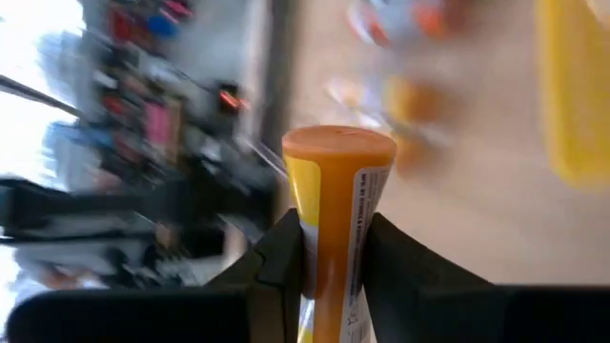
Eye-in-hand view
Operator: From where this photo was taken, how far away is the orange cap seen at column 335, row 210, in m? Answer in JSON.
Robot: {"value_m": 0.084}
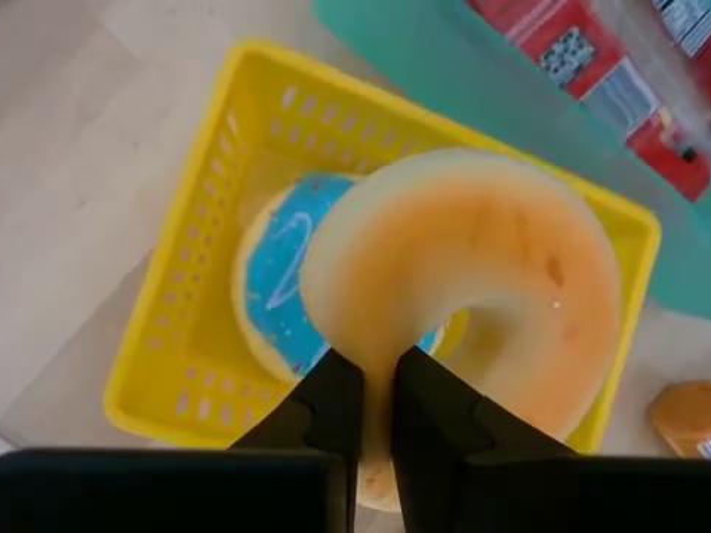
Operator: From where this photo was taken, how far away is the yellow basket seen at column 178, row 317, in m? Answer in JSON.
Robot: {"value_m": 0.153}
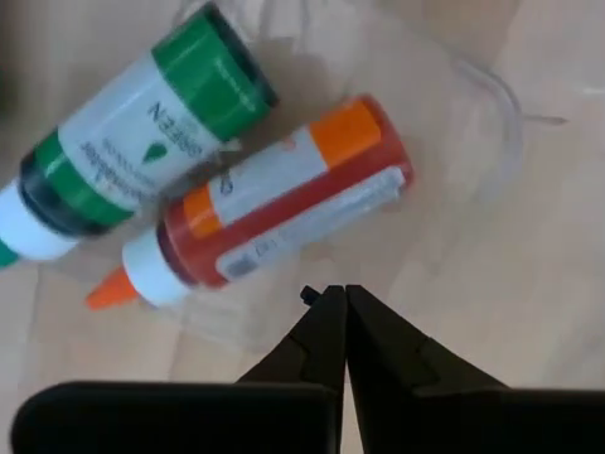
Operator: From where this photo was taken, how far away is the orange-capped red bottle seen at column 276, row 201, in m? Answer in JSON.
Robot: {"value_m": 0.125}
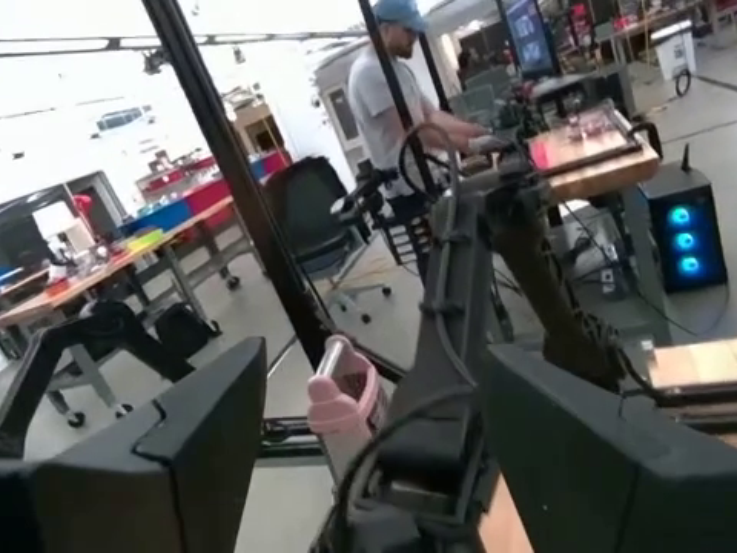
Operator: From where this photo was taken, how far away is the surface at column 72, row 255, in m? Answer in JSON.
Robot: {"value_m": 3.311}
